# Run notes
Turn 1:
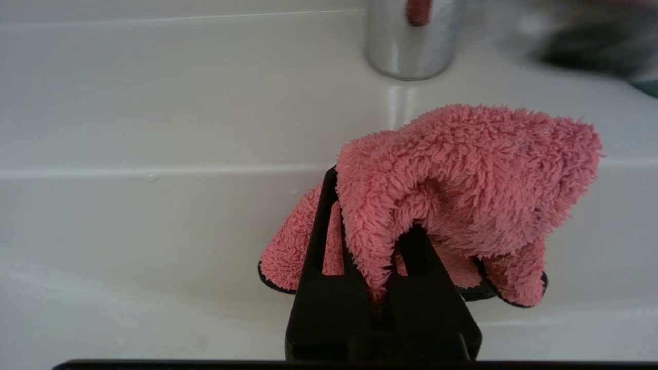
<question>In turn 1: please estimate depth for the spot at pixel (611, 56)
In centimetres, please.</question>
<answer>Approximately 19.9 cm.</answer>
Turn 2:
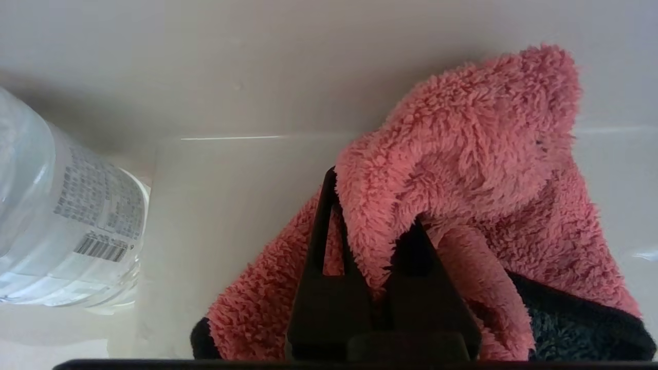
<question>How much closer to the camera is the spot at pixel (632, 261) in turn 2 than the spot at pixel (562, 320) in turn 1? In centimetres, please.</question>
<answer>3.3 cm.</answer>
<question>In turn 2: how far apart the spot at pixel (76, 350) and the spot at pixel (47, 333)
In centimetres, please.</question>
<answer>Approximately 2.1 cm.</answer>
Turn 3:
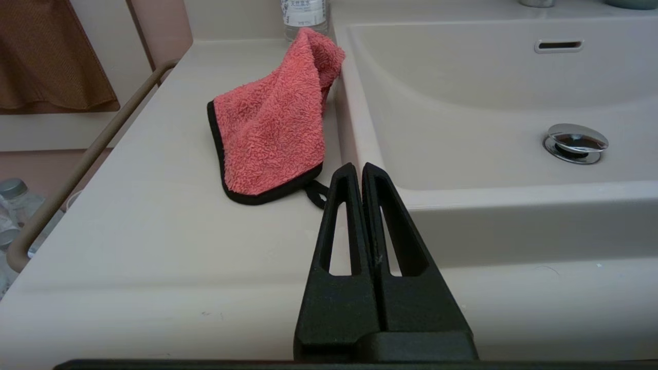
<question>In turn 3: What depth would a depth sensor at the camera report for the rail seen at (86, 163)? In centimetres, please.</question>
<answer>Approximately 33.7 cm.</answer>
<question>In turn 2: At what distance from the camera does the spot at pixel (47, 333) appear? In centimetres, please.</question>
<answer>Approximately 18.2 cm.</answer>
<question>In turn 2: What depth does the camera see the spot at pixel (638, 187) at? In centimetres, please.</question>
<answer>Approximately 16.7 cm.</answer>
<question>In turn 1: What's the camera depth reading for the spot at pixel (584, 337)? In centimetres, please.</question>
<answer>Approximately 18.6 cm.</answer>
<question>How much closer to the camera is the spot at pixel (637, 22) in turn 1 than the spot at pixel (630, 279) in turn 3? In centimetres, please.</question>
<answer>3.0 cm.</answer>
